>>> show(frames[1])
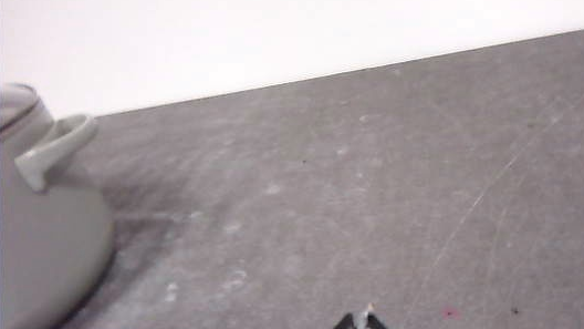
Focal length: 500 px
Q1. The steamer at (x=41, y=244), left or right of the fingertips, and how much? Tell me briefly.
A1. Around 0.204 meters to the left.

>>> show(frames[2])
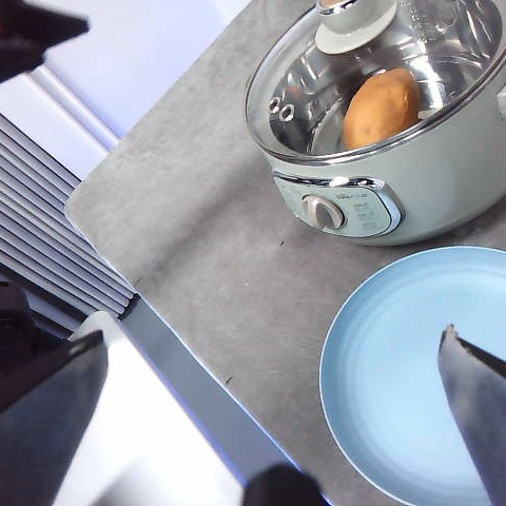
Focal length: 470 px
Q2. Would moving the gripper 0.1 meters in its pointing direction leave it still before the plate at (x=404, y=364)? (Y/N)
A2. Y

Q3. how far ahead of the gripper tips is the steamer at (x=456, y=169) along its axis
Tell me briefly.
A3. 0.238 meters ahead.

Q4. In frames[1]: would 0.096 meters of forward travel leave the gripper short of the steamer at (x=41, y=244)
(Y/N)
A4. Y

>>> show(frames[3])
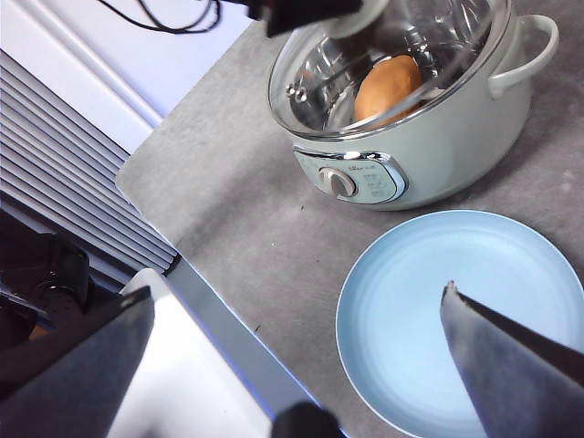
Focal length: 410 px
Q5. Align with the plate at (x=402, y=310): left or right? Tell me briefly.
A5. Pretty sure it's right.

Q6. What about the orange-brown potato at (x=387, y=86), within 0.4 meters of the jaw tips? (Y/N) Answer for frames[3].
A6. Y

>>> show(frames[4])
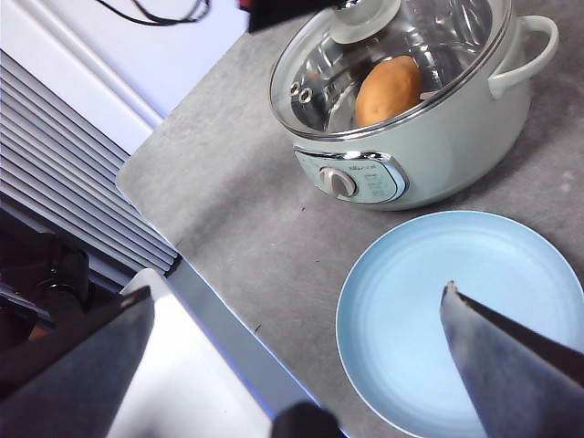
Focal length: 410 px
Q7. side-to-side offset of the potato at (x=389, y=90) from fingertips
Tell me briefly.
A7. Around 0.089 meters to the right.

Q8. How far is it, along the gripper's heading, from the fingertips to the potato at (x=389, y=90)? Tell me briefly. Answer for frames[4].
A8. Approx. 0.307 meters.

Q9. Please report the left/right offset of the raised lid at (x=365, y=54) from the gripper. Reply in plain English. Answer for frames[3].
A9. 0.076 meters to the right to line up with the raised lid at (x=365, y=54).

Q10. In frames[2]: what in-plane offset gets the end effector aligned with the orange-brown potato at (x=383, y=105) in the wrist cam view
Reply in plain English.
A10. 0.093 meters to the right and 0.041 meters up to line up with the orange-brown potato at (x=383, y=105).

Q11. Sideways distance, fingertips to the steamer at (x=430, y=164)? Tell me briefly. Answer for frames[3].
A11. Looks like 0.117 meters to the right.

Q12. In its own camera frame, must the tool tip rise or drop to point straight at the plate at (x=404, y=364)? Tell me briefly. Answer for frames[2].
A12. The answer is down.

